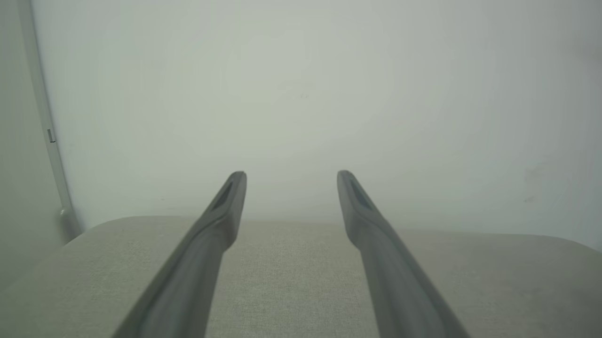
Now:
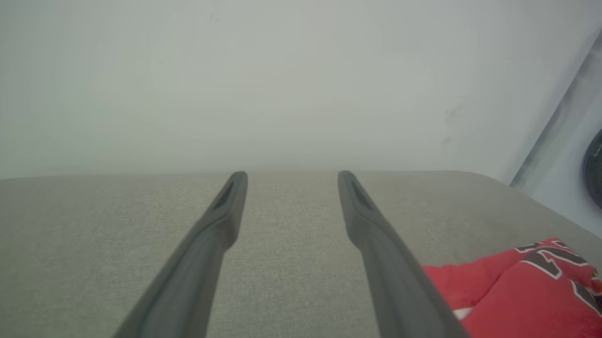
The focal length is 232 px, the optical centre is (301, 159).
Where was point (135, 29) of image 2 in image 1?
[246, 107]
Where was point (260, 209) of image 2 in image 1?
[346, 262]
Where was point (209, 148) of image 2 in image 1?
[289, 199]
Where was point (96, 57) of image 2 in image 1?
[216, 127]
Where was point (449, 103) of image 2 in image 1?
[528, 161]
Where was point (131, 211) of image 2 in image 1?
[246, 254]
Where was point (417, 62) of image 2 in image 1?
[489, 123]
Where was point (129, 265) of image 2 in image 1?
[253, 299]
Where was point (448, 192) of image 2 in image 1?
[534, 260]
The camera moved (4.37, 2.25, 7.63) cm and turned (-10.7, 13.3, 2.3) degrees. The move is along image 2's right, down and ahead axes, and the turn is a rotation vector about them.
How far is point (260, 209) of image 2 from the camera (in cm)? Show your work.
In image 1: (346, 262)
Lens distortion: small
Corrected for the turn = (346, 262) rotated by (10.7, -13.3, -2.3) degrees = (293, 211)
Parallax in x = 293 - 260 = 33 px
Pixels from centre = 293 - 301 = -8 px
Depth = (focal length × move right - pixels from centre × move ahead) / parallax = (232 × 4.37 - (-8) × 7.63) / 33 = (1013.84 - (-61.04)) / 33 = 1074.88 / 33 = 32.6 cm
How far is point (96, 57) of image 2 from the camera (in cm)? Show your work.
In image 1: (216, 127)
Lens distortion: too large to triangulate
Depth ≈ 43.3 cm
